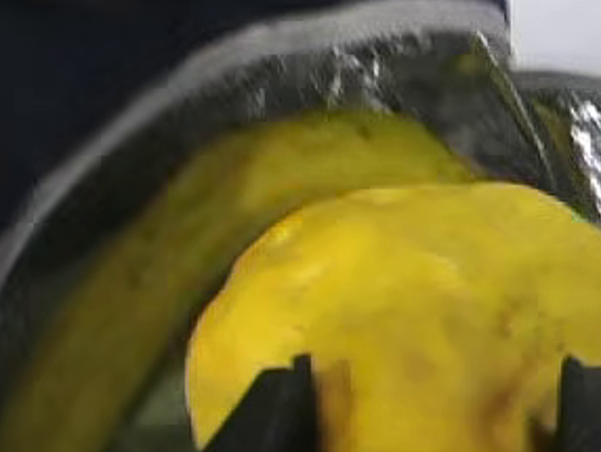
| depth at the spot at pixel column 389, row 436 (m) | 0.108 |
| deeper of the spot at pixel column 309, row 307 and the spot at pixel column 541, row 62 | spot at pixel column 541, row 62 |
| extra depth of the spot at pixel column 381, row 265 over the spot at pixel column 459, row 394 (m) | 0.021 |
